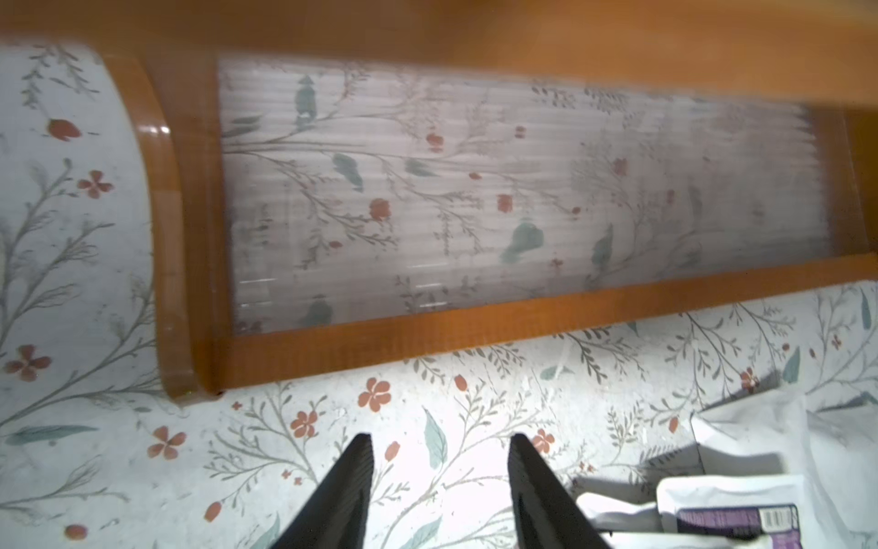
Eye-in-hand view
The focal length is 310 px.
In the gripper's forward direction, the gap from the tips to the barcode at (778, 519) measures 46 mm.
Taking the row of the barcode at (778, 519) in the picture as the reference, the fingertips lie above it.
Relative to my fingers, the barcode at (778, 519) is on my right.
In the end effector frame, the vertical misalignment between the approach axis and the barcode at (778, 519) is 130 mm down.
